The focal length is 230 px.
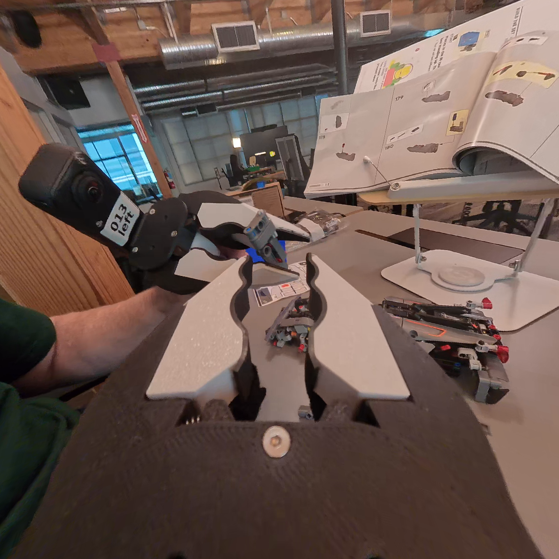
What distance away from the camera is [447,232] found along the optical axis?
582mm

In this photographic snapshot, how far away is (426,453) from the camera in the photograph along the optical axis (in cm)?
5.1

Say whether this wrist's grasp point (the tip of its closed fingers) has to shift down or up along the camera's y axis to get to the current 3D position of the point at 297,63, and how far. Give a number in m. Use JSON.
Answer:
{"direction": "up", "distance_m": 4.427}

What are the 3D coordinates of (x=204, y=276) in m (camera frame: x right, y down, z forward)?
(-0.059, -0.002, 0.183)

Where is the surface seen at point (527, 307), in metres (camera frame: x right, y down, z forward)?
(0.339, 0.038, 0.321)

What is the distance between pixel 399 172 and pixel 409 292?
0.20 m

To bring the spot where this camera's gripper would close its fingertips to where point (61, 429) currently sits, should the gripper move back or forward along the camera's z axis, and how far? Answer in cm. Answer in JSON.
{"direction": "forward", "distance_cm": 6.5}

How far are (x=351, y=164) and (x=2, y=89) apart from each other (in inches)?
28.56

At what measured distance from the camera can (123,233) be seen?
205mm

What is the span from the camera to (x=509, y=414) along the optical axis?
0.22 meters

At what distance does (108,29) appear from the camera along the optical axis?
3.62 metres

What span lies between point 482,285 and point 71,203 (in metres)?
0.51

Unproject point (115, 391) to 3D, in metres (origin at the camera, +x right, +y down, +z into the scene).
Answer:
(-0.044, 0.030, 0.062)

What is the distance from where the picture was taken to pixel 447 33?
1.265 feet

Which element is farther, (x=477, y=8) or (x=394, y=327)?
(x=477, y=8)

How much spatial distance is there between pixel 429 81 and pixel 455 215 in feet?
9.21

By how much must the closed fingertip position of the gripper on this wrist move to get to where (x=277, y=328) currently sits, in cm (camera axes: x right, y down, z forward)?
(-0.4, 9.0, 20.5)

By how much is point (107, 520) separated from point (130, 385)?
3.0cm

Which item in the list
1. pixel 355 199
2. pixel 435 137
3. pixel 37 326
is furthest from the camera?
pixel 355 199

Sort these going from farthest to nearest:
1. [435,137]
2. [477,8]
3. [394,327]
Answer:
[477,8] → [435,137] → [394,327]

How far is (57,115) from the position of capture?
3.96 metres

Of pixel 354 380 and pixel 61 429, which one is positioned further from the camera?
pixel 61 429

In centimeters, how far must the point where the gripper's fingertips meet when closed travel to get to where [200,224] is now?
10.0

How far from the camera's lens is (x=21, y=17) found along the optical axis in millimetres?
3060

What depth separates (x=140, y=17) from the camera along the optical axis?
3.66 meters

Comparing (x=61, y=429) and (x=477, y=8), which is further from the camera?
(x=477, y=8)

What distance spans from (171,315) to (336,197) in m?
2.99
